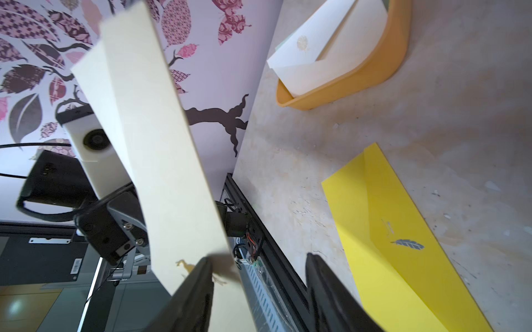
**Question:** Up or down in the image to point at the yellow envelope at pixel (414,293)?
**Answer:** Down.

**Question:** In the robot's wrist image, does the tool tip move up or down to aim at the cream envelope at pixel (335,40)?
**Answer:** Up.

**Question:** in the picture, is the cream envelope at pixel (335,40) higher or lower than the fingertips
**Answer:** Higher.

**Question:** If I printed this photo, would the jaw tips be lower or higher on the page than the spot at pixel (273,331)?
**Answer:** Higher.

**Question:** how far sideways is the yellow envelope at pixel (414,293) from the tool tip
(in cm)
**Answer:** 16.2cm right.

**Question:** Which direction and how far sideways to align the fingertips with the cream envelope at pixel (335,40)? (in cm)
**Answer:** 11.2cm right.

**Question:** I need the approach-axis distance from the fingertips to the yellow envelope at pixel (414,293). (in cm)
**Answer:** Around 5.5cm.

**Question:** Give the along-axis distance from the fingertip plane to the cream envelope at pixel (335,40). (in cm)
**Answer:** Around 26.4cm.

